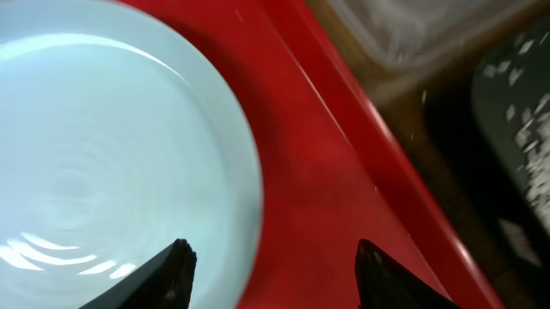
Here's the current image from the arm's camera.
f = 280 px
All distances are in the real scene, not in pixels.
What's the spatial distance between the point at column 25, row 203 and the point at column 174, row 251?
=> Approx. 10.1 cm.
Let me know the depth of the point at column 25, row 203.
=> Approx. 13.0 cm.
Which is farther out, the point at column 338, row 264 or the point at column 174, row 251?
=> The point at column 338, row 264.
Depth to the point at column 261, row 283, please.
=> Approx. 13.7 cm.
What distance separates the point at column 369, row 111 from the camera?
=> Approx. 13.2 cm.
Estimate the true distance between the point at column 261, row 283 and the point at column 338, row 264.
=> Approx. 3.9 cm.
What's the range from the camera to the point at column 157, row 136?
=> Approx. 13.6 cm.
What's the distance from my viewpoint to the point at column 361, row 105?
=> Approx. 13.3 cm.
